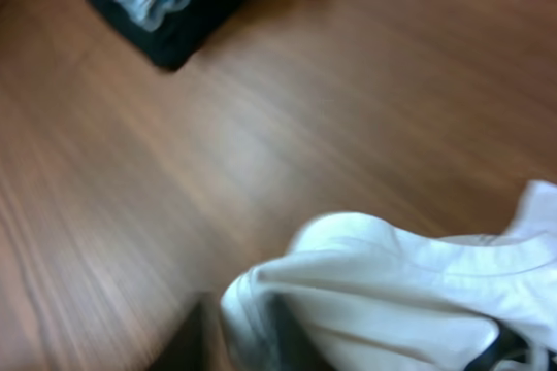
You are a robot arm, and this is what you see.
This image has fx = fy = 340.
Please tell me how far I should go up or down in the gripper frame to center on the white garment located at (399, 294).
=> down: 0.114 m
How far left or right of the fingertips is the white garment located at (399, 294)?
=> right: 0.118 m
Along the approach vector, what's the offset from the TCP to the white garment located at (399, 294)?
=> about 0.129 m
